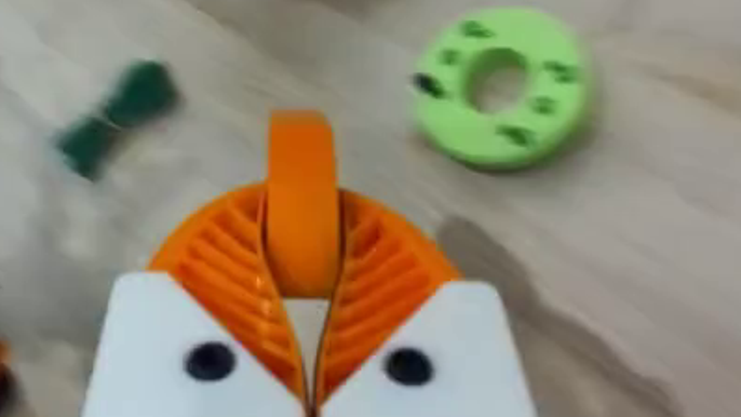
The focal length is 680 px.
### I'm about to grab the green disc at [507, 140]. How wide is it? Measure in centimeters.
9.0cm

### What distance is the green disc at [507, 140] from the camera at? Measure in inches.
14.0in

